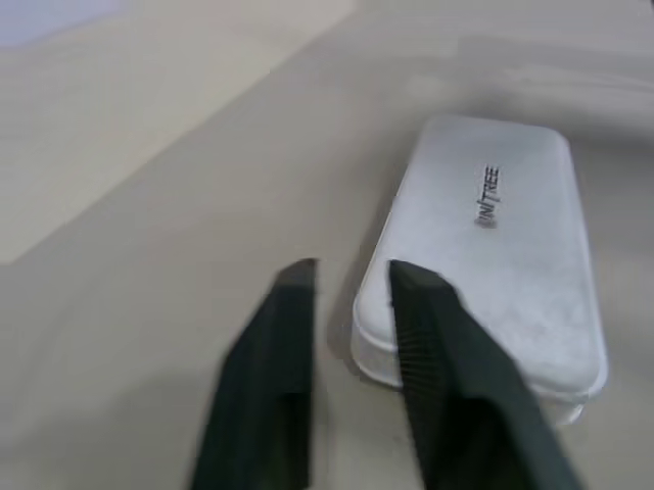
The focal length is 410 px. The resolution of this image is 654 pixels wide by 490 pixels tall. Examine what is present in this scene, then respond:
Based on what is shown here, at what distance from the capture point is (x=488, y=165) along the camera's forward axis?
19.2 centimetres

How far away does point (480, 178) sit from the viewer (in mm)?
184

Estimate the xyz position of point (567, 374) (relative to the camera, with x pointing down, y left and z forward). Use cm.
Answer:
(3.8, -7.2, 11.7)

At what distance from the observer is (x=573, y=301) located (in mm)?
135

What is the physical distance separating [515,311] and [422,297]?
0.235 ft

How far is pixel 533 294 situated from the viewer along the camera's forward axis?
13.7 cm

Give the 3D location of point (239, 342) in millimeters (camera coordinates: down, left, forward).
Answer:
(17, 15, 71)

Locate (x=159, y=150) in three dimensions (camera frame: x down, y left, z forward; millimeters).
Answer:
(-74, 125, 307)

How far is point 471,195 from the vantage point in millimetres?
175

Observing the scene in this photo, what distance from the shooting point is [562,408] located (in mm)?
119

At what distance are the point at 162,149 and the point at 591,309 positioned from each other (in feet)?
0.96

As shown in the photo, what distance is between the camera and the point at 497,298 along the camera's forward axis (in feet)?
0.45

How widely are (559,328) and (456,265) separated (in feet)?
0.12

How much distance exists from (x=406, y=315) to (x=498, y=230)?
0.10 m

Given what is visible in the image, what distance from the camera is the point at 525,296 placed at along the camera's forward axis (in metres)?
0.14

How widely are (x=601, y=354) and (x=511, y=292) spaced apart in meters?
0.03

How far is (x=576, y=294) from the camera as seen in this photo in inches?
5.39

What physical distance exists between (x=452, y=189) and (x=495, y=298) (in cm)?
6.1
